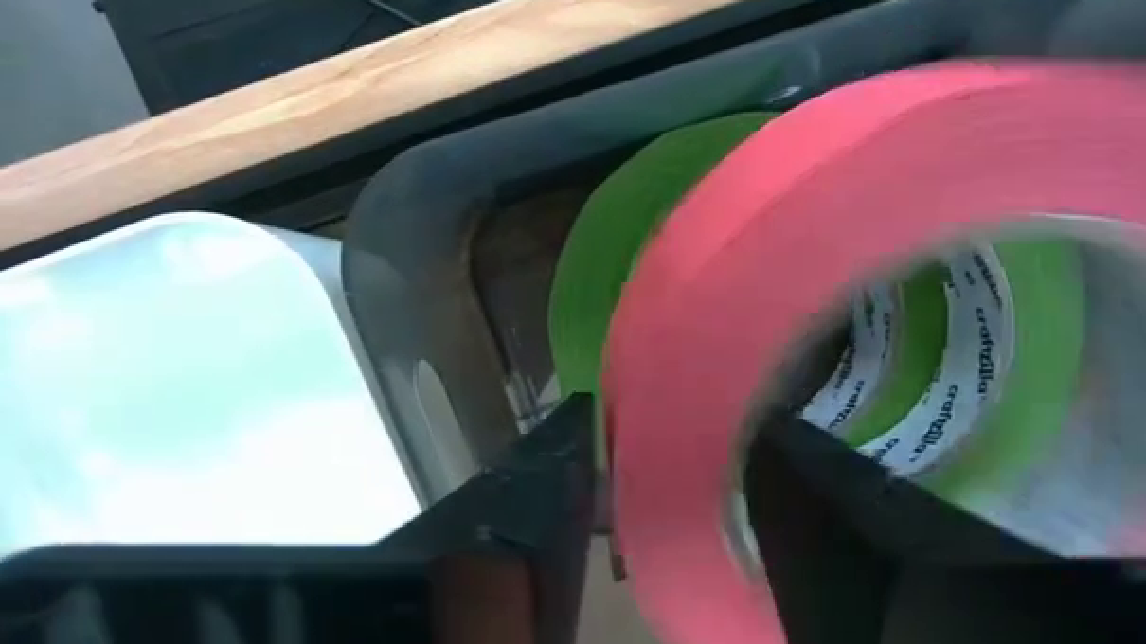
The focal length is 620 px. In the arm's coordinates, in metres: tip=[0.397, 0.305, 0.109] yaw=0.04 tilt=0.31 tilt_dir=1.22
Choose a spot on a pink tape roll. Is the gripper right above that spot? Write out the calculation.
Pink tape roll: at (940, 150)
Spot straight below the gripper: (667, 432)
Offset right in the image: about 0.034 m
Offset up in the image: about 0.045 m
Image right, in the arm's axes = (cos(yaw), sin(yaw)) = (cos(0.04), sin(0.04)) = (0.999, 0.040)
Image up, in the arm's axes = (-sin(yaw), cos(yaw)) = (-0.040, 0.999)
Move = offset right * image right + offset up * image up = 0.034 * (0.999, 0.040) + 0.045 * (-0.040, 0.999) = (0.032, 0.046) m
New position = tip + move = (0.397, 0.305) + (0.032, 0.046) = (0.429, 0.351) m
Length of the move = sqrt(0.032^2 + 0.046^2) = 0.056 m
Lined up (within 0.02 m)? 0.056 >= 0.02, so no
